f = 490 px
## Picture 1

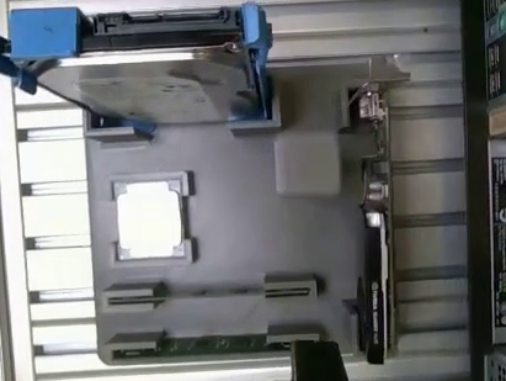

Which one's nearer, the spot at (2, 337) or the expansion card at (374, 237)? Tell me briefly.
The expansion card at (374, 237), by the look of it.
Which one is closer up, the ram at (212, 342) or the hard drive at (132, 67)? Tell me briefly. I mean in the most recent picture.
The hard drive is closest.
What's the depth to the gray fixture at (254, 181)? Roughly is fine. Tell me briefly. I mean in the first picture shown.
The camera is 35 centimetres from the gray fixture at (254, 181).
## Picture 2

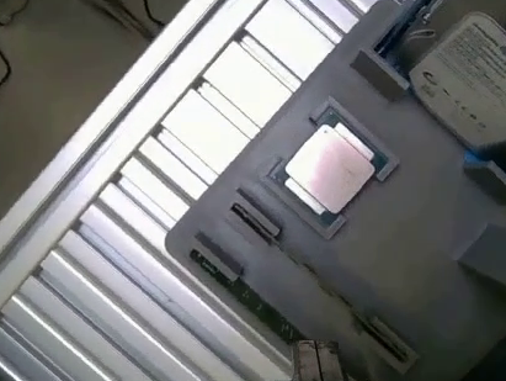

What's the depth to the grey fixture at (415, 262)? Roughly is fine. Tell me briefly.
Somewhere near 29 centimetres.
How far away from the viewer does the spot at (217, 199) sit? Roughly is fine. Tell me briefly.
Approximately 30 centimetres.
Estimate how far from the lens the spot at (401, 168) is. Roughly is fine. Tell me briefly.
Its depth is about 29 centimetres.
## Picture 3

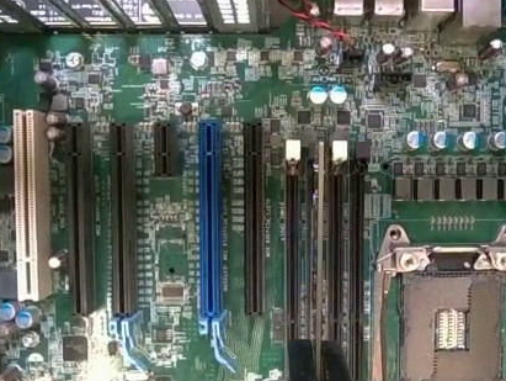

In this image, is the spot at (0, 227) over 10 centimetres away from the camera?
Yes.
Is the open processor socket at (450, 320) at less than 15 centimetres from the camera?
No.
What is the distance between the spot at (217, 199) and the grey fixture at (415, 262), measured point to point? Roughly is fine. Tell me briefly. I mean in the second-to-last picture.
13 centimetres or so.
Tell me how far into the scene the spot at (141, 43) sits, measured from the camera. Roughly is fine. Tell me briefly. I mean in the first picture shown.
I'd say 20 centimetres.
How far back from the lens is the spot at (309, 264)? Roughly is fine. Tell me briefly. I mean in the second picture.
Estimated at 30 centimetres.
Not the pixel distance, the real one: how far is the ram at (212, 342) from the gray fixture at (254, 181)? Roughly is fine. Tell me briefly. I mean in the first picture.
Somewhere around 12 centimetres.
